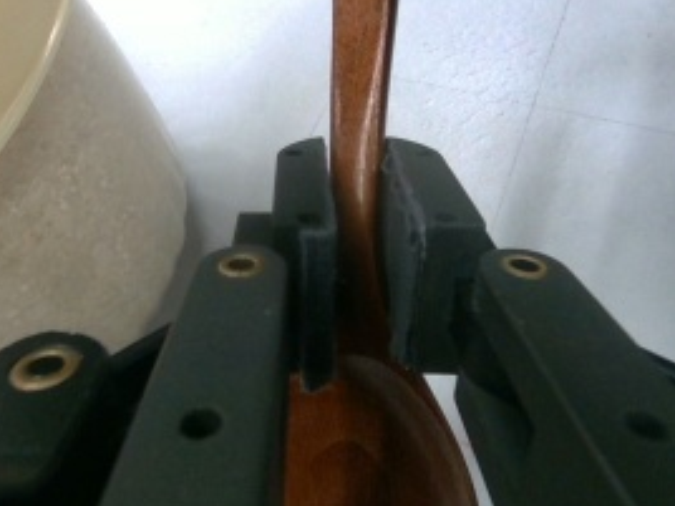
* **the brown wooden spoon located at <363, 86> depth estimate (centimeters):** 10
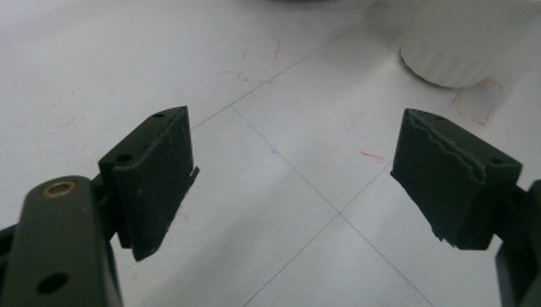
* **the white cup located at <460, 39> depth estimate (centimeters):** 17
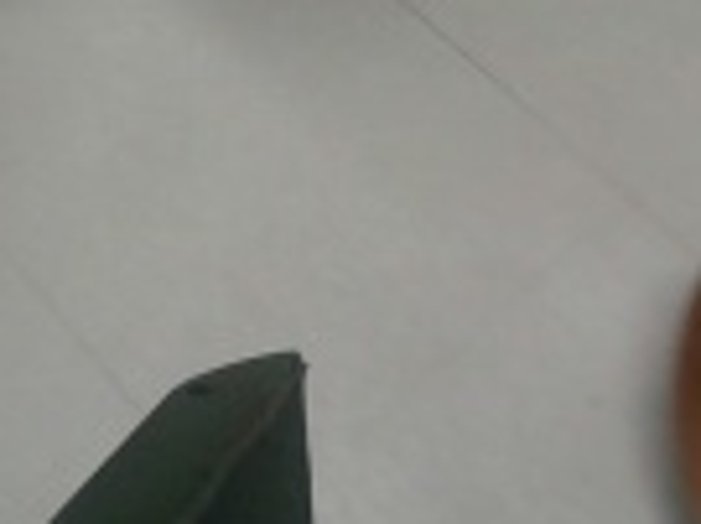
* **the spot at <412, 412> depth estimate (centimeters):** 20
